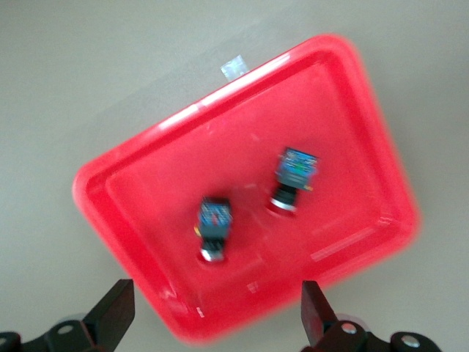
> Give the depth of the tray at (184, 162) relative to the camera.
32.8 centimetres
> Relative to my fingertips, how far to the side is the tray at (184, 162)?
5.0 centimetres to the left
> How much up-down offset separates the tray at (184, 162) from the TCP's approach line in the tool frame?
6.7 centimetres up
